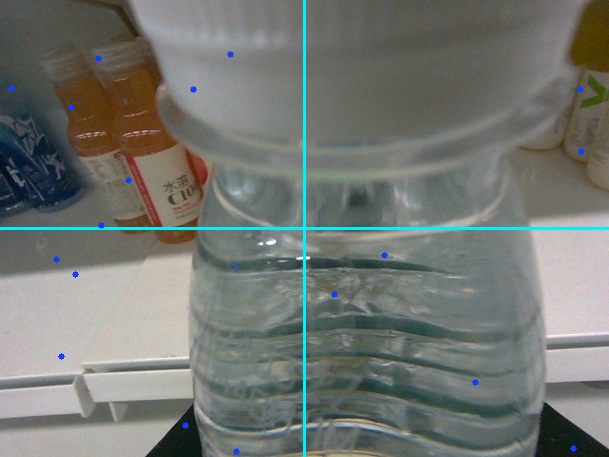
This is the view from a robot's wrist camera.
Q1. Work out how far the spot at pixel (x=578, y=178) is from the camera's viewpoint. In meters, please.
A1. 0.414

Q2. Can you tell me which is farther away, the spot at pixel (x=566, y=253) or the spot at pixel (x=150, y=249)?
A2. spot at pixel (x=150, y=249)

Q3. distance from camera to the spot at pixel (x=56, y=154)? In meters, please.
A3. 0.528

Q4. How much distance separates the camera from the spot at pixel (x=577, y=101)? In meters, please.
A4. 0.417

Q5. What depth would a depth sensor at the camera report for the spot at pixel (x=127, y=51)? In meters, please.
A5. 0.330

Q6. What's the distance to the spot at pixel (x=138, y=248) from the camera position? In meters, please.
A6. 0.436

